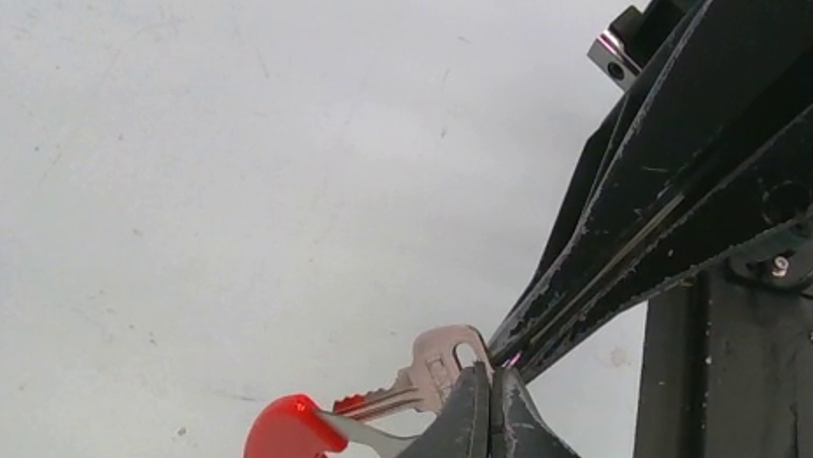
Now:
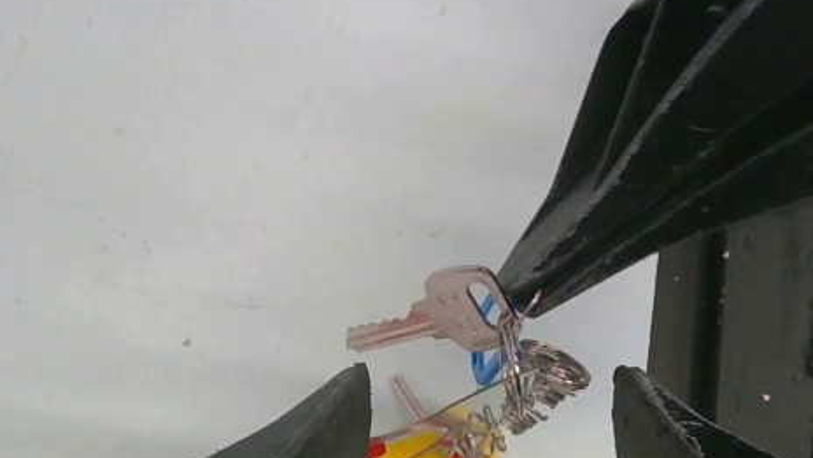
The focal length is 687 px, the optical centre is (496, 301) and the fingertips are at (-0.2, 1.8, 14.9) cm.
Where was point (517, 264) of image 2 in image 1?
[494, 336]
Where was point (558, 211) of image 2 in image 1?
[537, 283]
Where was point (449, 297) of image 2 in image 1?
[435, 360]
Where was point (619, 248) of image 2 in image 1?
[592, 302]
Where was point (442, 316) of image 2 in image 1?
[426, 384]
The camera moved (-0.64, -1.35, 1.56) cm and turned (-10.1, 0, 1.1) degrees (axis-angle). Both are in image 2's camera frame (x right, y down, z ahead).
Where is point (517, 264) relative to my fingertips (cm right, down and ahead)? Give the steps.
In image 1: (494, 336)
Lens distortion: small
Corrected for the turn = (494, 336) rotated by (10.1, 0, -1.1) degrees = (493, 214)
Disparity in y = 214 - 264 = -50 px
Pixels from centre = 214 - 301 = -87 px
Depth = (focal length * move down - pixels from centre * move ahead) / disparity = (687 * (-1.35) - (-87) * 1.56) / (-50) = (-927.45 - (-135.72)) / (-50) = -791.73 / (-50) = 15.8 cm
Right of the camera = (x - centre x) * depth / focal length = (517 - 496) * 15.8 / 687 = 0.5 cm
Down from the camera = (y - centre y) * depth / focal length = (264 - 301) * 15.8 / 687 = -0.9 cm
From the fingertips = (right, down, depth) - fingertips = (0.5, -0.9, 15.8) - (-0.2, 1.8, 14.9) = (0.7, -2.7, 0.9) cm
Between the fingers? no
